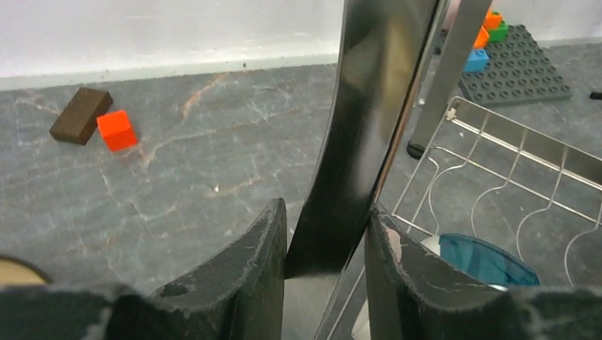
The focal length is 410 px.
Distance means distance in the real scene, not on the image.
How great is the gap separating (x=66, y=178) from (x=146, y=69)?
14.8 centimetres

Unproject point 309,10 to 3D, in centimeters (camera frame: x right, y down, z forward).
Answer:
(1.0, -17.9, 45.8)

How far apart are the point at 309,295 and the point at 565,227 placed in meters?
0.331

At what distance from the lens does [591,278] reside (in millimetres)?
339

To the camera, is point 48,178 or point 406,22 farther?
point 48,178

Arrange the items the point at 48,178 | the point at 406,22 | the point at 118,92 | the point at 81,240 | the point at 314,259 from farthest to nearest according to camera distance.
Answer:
the point at 118,92, the point at 48,178, the point at 81,240, the point at 314,259, the point at 406,22

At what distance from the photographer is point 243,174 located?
15.40 inches

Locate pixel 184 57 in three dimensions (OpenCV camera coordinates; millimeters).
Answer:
(-132, -128, 476)

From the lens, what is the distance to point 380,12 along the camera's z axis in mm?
90

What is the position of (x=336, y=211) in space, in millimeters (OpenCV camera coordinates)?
(11, 12, 123)

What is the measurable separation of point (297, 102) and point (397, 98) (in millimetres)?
350

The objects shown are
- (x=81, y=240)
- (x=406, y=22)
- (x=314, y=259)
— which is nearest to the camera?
(x=406, y=22)

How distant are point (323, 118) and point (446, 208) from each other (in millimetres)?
153

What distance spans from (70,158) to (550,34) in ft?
1.974

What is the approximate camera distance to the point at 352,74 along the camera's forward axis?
0.101 m

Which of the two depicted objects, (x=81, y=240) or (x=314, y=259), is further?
(x=81, y=240)

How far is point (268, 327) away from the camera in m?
0.085

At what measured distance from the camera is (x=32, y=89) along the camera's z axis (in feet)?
1.459

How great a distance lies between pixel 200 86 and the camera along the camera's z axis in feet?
1.484

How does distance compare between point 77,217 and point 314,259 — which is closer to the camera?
point 314,259

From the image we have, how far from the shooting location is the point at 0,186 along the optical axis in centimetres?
37.9

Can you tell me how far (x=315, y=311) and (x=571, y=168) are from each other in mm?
379

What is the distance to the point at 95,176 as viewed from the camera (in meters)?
0.386
